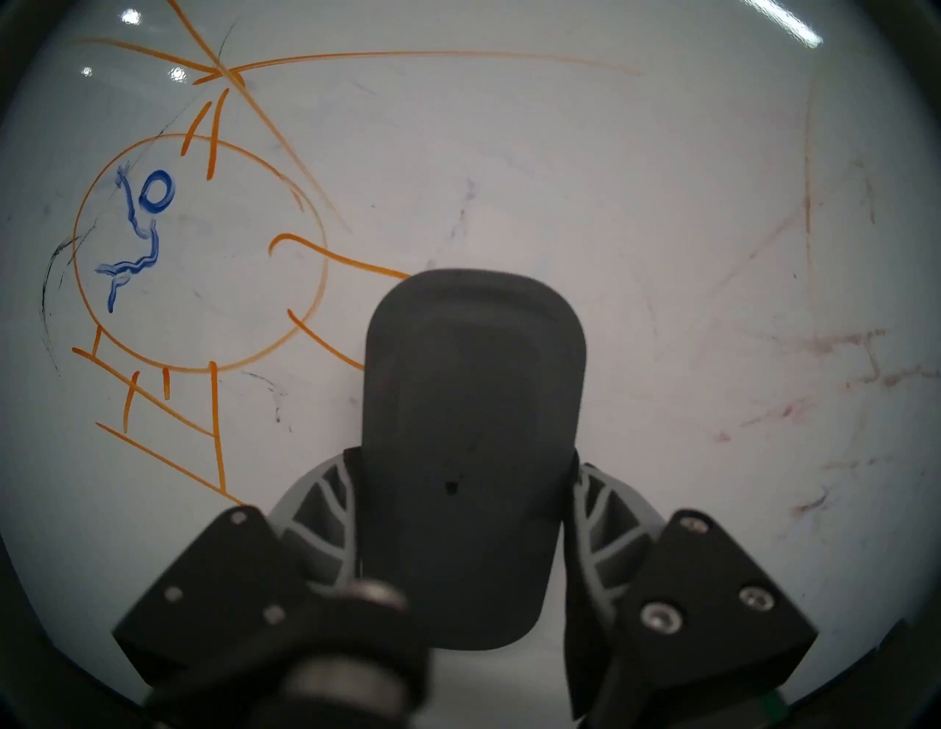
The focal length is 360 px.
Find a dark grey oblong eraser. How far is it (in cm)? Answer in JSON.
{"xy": [475, 355], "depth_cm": 9.1}
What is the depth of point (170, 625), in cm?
4.2
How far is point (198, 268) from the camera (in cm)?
11.8
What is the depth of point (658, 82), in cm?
9.6
